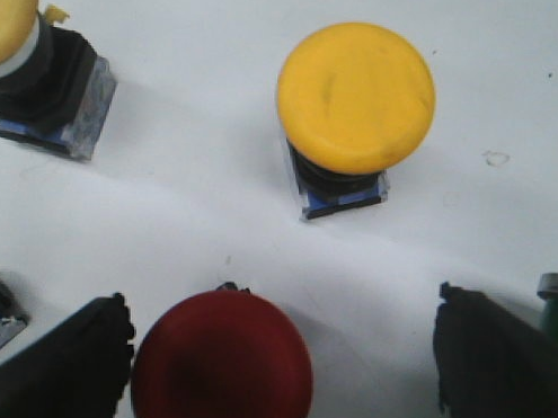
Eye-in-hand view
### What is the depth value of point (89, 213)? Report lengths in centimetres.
19.9

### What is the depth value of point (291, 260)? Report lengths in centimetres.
19.7

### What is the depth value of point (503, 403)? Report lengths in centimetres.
8.9

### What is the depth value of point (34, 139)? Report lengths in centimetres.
18.6

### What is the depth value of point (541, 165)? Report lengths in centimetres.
20.5

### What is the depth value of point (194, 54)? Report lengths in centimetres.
21.2

